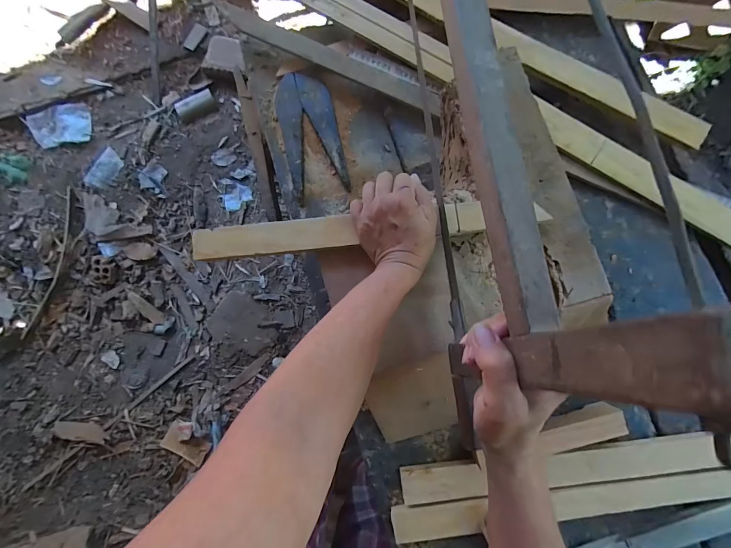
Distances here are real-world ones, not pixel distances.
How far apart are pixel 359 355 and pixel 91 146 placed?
154.6 centimetres

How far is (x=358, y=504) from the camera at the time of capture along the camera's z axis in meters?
0.863

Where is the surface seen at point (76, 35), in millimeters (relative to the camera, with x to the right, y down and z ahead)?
(-1061, -874, 1280)

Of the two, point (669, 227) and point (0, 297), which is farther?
point (0, 297)

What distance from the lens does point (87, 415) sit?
1226 mm

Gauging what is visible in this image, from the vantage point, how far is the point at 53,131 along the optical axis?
51.35 inches

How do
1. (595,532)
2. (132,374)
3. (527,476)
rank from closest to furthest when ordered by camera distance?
1. (527,476)
2. (595,532)
3. (132,374)

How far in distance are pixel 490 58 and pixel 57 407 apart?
1.675 meters

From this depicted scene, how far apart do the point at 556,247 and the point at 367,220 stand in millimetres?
229

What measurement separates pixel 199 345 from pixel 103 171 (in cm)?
74.8

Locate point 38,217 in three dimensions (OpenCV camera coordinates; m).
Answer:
(-1.243, -0.214, 1.325)

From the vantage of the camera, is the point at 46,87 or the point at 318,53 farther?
the point at 46,87

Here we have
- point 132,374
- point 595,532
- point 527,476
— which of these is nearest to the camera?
point 527,476

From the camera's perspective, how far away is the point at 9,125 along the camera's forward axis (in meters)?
1.296

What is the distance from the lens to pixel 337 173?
59.5 centimetres

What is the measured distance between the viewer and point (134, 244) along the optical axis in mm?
1285

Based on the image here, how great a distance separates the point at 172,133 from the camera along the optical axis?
4.208ft

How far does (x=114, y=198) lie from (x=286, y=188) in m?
1.066

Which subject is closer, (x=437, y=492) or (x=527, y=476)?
(x=527, y=476)

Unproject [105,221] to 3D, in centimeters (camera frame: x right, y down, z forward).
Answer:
(-95.6, -19.3, 128.2)

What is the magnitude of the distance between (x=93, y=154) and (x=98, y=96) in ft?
0.696

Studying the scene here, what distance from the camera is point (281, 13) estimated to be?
1.317 m

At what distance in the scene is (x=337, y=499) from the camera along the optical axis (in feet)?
3.570
